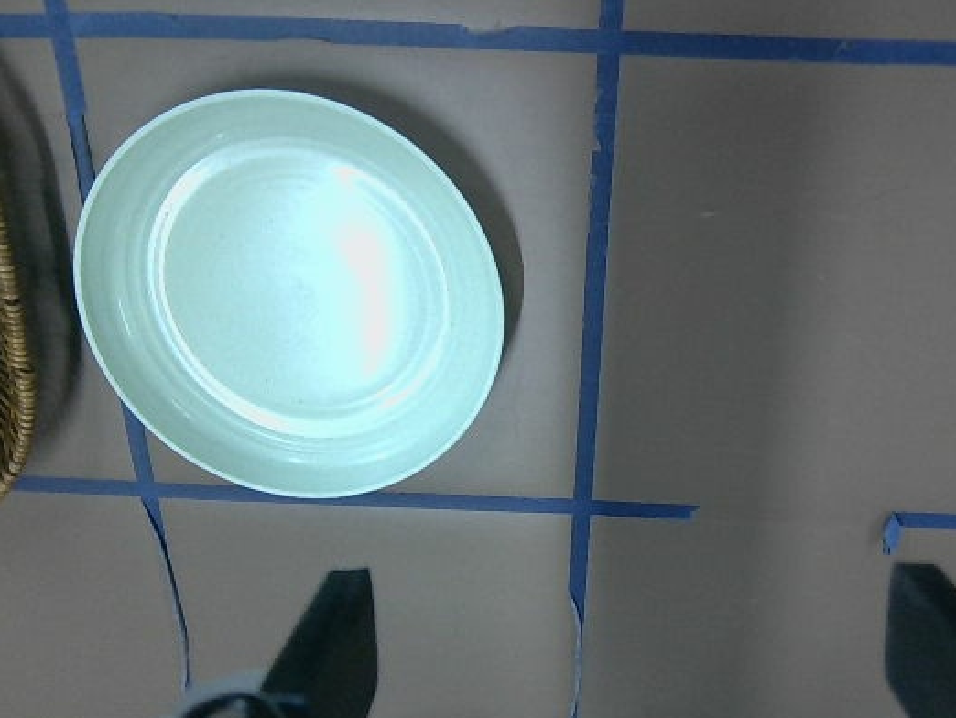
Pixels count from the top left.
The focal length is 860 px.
**Question:** How much do I need to move up or down, in my own frame, to center the gripper on the plate at (286, 277)?
**Answer:** 3.4 centimeters up

**Question:** Looking at the image, is the plate at (286, 277) situated on the gripper's left or right?
**Answer:** left

**Question:** Please estimate how far the plate at (286, 277) lies ahead of the gripper tips along its pointing axis.
**Answer:** 25.4 centimeters

